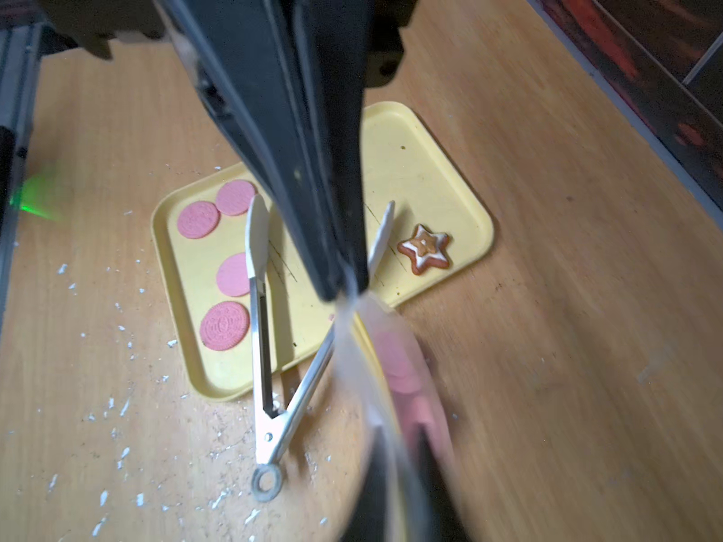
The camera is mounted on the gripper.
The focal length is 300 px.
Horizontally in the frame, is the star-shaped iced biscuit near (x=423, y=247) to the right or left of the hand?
right

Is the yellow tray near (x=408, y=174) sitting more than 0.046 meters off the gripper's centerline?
no

